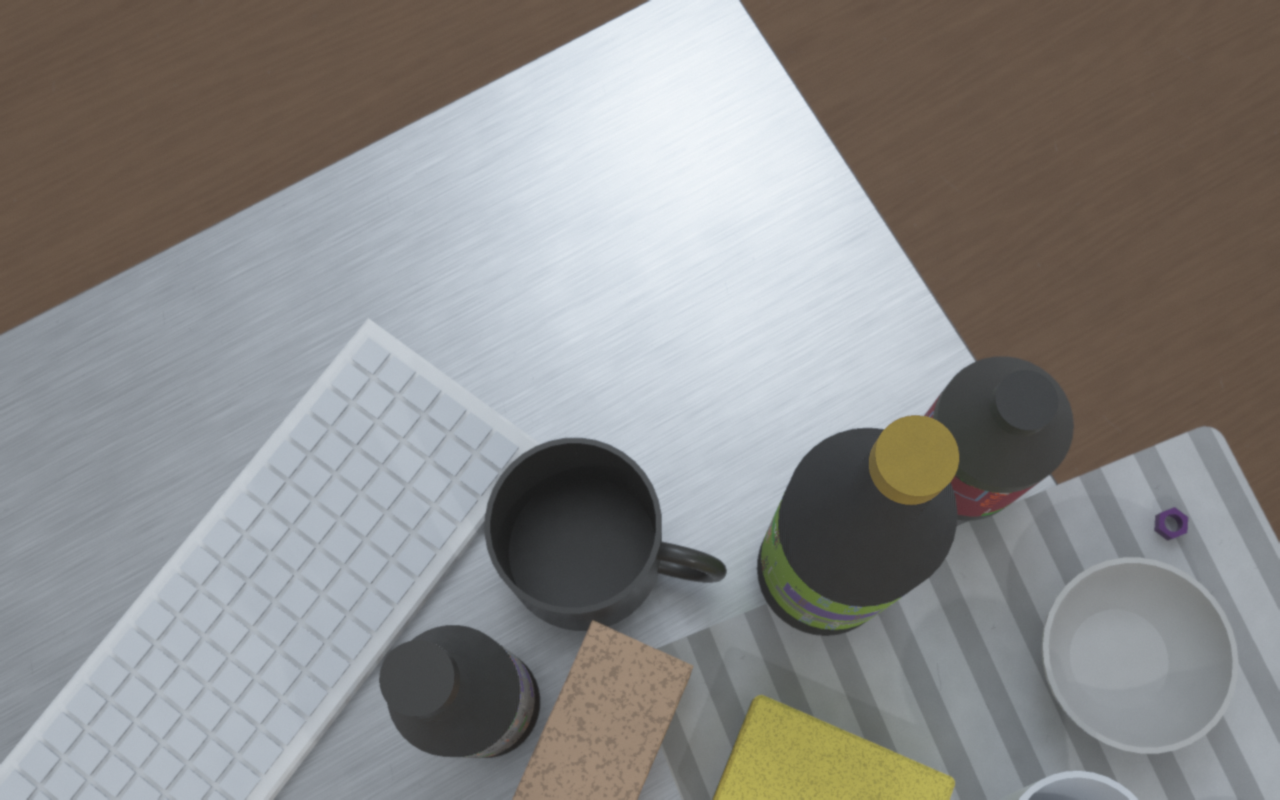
- What's the z-distance of the bottle at pixel (x=1003, y=431) from the camera? Use a full sentence.
- Measured from the camera, the bottle at pixel (x=1003, y=431) is 685 mm away.
- How far does the nut at pixel (x=1179, y=520) lie from the point of view of this shot? Use a full sentence.
- The nut at pixel (x=1179, y=520) appears at a camera distance of 793 mm.
- Now find how far the bottle at pixel (x=1003, y=431) is from the surface at (x=992, y=487). Use a full sentence.
- The straight-line distance between the surface at (x=992, y=487) and the bottle at pixel (x=1003, y=431) is 38 mm.
- How far away from the viewer does the surface at (x=371, y=377) sit? Use a full sentence.
- The distance from the camera to the surface at (x=371, y=377) is 813 mm.
- Please verify whether the lens is less than 2000 mm from the mug at pixel (x=583, y=534). True or false?
- true
- need distance the surface at (x=1131, y=651) to the nut at pixel (x=1179, y=520)
Use a full sentence.
- The distance from the surface at (x=1131, y=651) to the nut at pixel (x=1179, y=520) is 81 mm.
